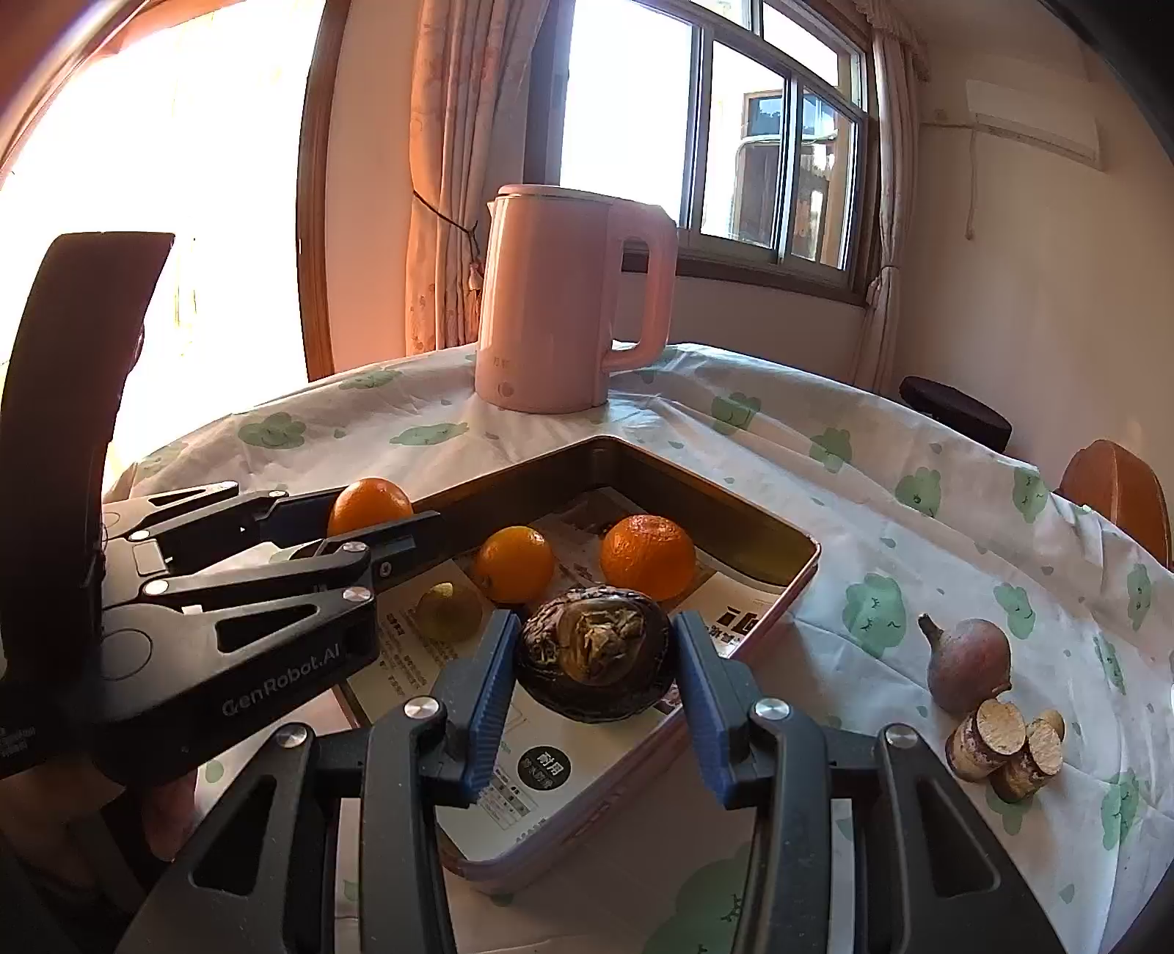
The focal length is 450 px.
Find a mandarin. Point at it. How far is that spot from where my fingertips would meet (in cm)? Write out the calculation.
Where the fingertips would meet: at (595, 629), depth ≈ 12.9 cm
Mandarin: at (648, 557), depth ≈ 19.9 cm
Forward = object depth − fingertip depth = 19.9 − 12.9 = 7.0 cm
Right of the fingertips ≈ 2.4 cm
Down from the fingertips ≈ -1.4 cm
Distance = √(forward² + right² + down²) = √(7.0² + 2.4² + (-1.4)²) = 7.5 cm
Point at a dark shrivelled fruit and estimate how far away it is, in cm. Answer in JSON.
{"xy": [595, 661], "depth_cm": 9.9}
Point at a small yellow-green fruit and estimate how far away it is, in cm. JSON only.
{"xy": [448, 609], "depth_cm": 17.8}
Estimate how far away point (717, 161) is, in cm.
120.1
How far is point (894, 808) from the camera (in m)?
0.05
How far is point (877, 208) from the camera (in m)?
1.50
